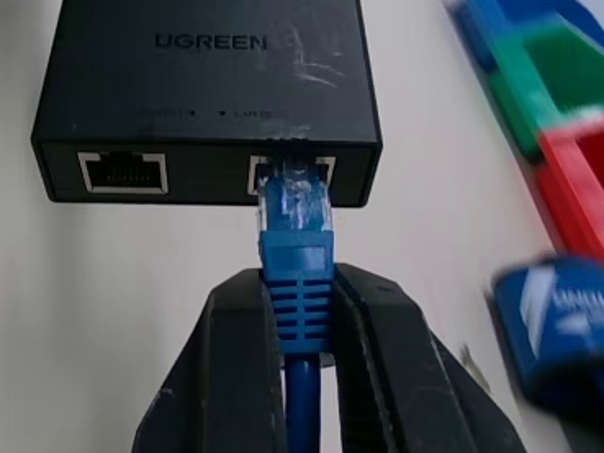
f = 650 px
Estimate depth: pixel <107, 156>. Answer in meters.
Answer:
0.113
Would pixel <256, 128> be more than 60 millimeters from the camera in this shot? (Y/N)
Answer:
Y
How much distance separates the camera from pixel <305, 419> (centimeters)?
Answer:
9.1
